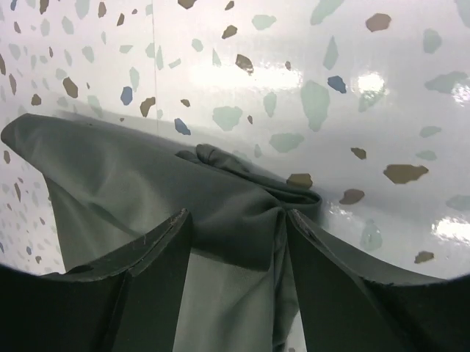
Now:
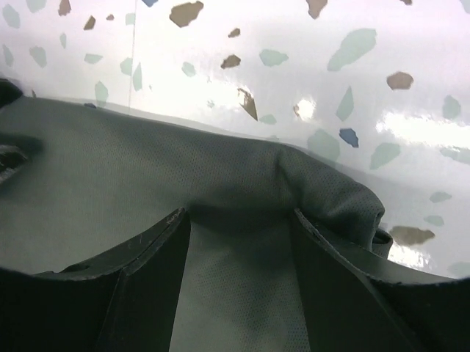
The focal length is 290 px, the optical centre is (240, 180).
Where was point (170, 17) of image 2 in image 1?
[178, 2]
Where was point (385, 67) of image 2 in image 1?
[363, 12]
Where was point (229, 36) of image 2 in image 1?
[226, 9]
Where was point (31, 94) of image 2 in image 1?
[87, 87]
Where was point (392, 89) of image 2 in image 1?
[371, 31]
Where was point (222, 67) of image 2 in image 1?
[223, 37]
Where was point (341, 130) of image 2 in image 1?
[329, 78]
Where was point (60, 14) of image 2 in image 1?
[99, 16]
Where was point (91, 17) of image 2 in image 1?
[121, 14]
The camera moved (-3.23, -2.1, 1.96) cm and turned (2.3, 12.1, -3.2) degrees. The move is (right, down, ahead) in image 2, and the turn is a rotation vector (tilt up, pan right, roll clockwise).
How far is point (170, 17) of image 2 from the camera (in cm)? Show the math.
Same point in image 1: (178, 2)
Lens distortion: small
Corrected for the turn = (178, 2) rotated by (-2.3, -12.1, 3.2) degrees = (123, 2)
Parallax in x = 123 - 170 = -47 px
Pixels from centre = 123 - 240 = -117 px
Depth = (focal length × move right - pixels from centre × move ahead) / parallax = (290 × (-3.23) - (-117) × 1.96) / (-47) = (-936.7 - (-229.32)) / (-47) = -707.38 / (-47) = 15.1 cm
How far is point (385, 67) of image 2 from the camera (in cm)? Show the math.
Same point in image 1: (363, 12)
Lens distortion: small
Corrected for the turn = (363, 12) rotated by (-2.3, -12.1, 3.2) degrees = (302, 42)
Parallax in x = 302 - 385 = -83 px
Pixels from centre = 302 - 240 = 62 px
Depth = (focal length × move right - pixels from centre × move ahead) / parallax = (290 × (-3.23) - 62 × 1.96) / (-83) = (-936.7 - 121.52) / (-83) = -1058.22 / (-83) = 12.7 cm
